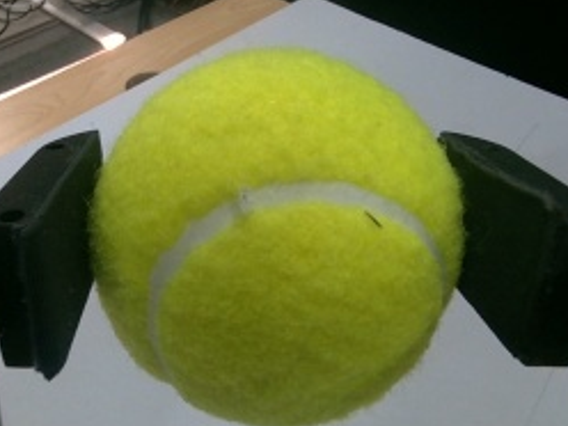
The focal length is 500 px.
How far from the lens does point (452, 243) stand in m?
0.092

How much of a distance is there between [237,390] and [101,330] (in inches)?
8.95

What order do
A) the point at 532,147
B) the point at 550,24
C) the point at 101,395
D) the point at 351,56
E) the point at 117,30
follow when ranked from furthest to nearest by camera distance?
the point at 117,30
the point at 550,24
the point at 351,56
the point at 532,147
the point at 101,395

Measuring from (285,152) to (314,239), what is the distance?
14 millimetres

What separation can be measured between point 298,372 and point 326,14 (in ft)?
1.853

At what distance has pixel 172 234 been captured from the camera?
0.257 ft

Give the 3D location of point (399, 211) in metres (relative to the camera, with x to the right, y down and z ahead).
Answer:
(0.018, 0.000, 0.081)

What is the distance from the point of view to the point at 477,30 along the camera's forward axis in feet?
3.530

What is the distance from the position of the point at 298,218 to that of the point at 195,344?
2.7 cm

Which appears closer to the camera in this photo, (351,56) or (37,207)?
(37,207)

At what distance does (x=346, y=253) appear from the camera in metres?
0.075

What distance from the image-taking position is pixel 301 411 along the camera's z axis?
84 mm

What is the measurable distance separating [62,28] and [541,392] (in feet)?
6.373

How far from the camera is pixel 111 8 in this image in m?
1.906

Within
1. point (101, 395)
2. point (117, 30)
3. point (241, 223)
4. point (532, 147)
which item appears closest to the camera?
point (241, 223)

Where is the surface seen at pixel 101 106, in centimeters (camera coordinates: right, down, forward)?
(-16.3, -9.5, 42.7)

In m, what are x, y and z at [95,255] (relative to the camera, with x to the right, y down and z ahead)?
(-0.036, 0.008, 0.092)

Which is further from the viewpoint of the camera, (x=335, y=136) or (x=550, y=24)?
(x=550, y=24)

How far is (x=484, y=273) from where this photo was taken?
98 mm

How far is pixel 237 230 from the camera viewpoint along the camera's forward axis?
0.073 meters

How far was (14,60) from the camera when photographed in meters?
1.610

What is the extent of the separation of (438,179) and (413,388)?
227mm
